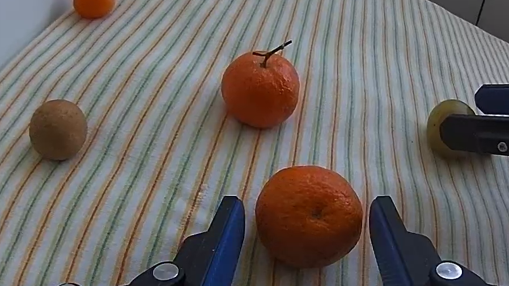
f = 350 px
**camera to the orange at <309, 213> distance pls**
About 113 millimetres.

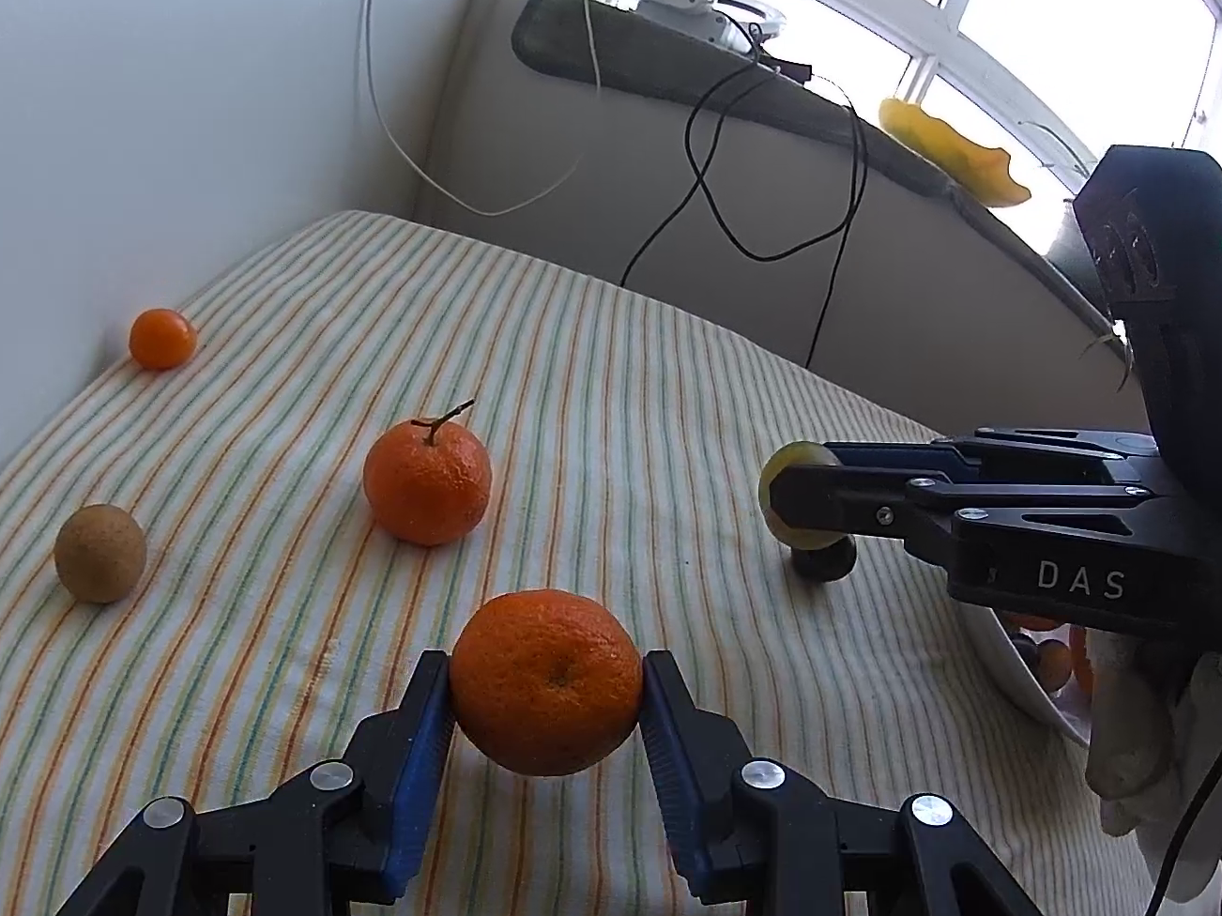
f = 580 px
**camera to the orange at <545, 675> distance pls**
About 103 millimetres.

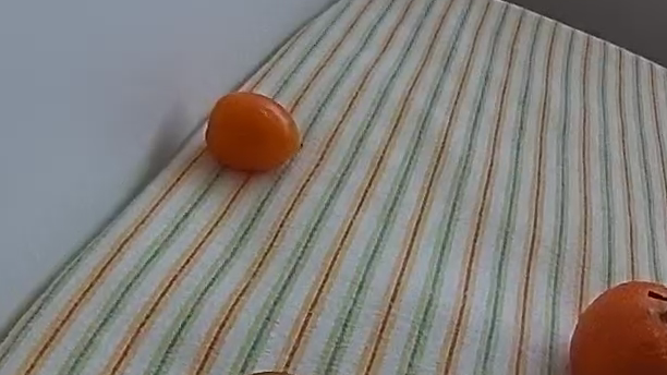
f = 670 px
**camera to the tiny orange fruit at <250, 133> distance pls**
About 196 millimetres.

